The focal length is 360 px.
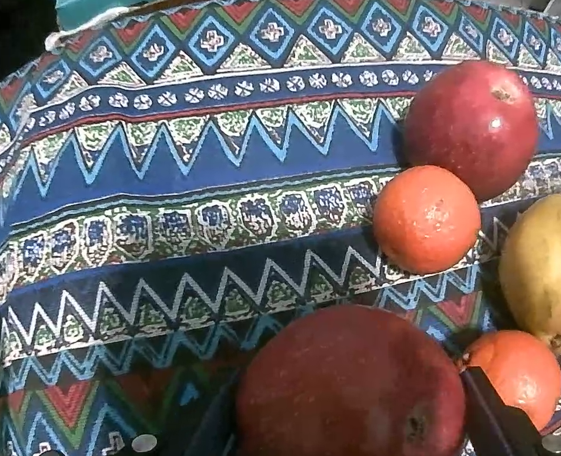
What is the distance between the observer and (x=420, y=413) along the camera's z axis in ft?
0.24

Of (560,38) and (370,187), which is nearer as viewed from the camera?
(370,187)

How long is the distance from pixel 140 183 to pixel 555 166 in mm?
253

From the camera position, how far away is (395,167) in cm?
18.2

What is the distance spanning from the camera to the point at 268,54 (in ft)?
0.66

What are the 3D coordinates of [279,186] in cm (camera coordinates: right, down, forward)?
(-0.1, -2.0, 17.2)

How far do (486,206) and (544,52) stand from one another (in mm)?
182

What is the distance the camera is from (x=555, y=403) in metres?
0.10

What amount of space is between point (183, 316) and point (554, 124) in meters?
0.27

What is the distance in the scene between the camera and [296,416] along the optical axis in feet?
0.25

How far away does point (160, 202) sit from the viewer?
0.16 metres

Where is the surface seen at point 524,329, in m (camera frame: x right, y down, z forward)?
(0.107, 0.043, 0.128)

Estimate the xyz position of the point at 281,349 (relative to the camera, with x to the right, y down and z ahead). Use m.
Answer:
(0.000, 0.032, 0.092)

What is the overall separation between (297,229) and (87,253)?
9.4 cm

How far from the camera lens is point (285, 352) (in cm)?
9.0

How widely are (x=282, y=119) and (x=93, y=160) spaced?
9.9 centimetres

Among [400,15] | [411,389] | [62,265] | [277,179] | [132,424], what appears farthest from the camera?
[400,15]

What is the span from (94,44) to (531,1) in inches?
57.13

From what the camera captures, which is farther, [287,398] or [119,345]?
[119,345]

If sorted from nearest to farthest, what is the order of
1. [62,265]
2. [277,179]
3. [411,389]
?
1. [411,389]
2. [62,265]
3. [277,179]

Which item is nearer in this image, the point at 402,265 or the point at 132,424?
the point at 132,424

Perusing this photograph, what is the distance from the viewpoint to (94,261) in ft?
0.45

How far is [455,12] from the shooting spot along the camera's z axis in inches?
8.44
